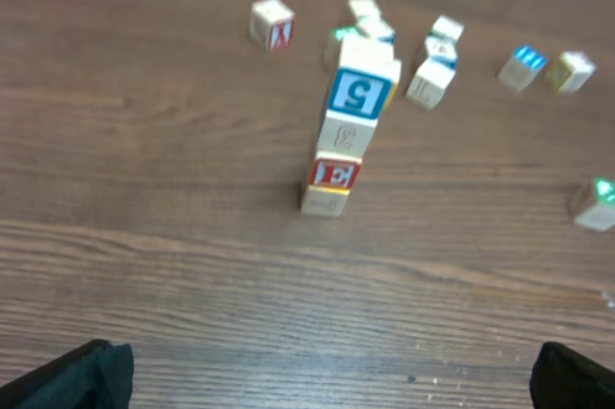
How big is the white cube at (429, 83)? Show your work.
Physical span ~ 4.1 cm
Edges: (419, 104), (440, 63)
Apparent span = sqrt((440 - 419)**2 + (104 - 63)**2) = 46 px
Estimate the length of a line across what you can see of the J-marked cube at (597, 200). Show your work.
Physical span ~ 4.3 cm
Edges: (586, 183), (613, 225)
Apparent span = sqrt((613 - 586)**2 + (225 - 183)**2) = 50 px
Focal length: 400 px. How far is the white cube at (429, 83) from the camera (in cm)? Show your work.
Depth = focal length * physical span / apparent span = 400 * 4.1 / 46 = 35.7 cm
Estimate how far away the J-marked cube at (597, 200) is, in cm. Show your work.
Depth = focal length * physical span / apparent span = 400 * 4.3 / 50 = 34.4 cm
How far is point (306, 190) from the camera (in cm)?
27.5
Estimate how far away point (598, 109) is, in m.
0.46
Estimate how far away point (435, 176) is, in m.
0.34
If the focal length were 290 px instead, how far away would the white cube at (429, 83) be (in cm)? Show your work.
Depth = focal length * physical span / apparent span = 290 * 4.1 / 46 = 25.8 cm
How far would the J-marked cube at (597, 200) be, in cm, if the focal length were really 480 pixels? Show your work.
Depth = focal length * physical span / apparent span = 480 * 4.3 / 50 = 41.3 cm
